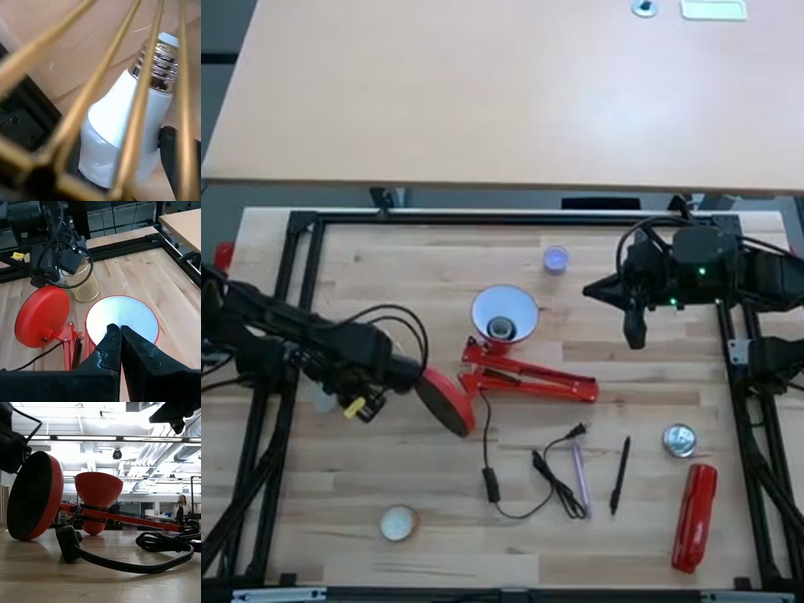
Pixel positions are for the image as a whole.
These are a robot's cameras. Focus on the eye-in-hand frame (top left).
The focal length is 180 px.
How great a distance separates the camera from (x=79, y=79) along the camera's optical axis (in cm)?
13.8

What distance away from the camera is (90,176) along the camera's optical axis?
0.105 metres

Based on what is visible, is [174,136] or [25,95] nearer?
[174,136]

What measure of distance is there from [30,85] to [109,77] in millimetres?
73

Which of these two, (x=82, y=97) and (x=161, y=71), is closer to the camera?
(x=161, y=71)

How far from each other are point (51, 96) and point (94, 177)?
8.4 cm

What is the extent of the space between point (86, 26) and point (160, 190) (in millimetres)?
170

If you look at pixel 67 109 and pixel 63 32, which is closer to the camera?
pixel 63 32

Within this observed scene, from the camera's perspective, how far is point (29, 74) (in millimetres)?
156

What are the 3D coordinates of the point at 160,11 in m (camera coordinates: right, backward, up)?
(0.030, -0.090, 0.044)

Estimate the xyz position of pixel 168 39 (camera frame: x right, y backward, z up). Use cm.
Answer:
(3.5, -9.1, 3.1)

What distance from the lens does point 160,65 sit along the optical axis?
0.091 m

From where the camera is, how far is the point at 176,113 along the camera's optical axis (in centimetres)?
12.0

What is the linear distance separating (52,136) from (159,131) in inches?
3.93

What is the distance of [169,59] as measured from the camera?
91 mm

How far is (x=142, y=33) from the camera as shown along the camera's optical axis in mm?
101

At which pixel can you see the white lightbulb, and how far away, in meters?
(115,128), 0.095 meters

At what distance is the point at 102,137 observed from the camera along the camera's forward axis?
0.317 ft
